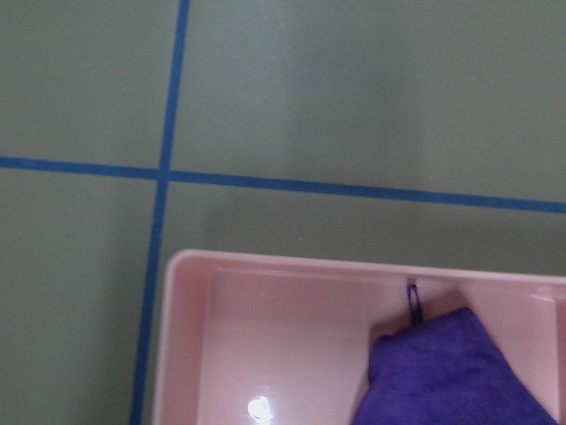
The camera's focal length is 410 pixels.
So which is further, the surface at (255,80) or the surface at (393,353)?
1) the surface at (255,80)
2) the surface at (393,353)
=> 1
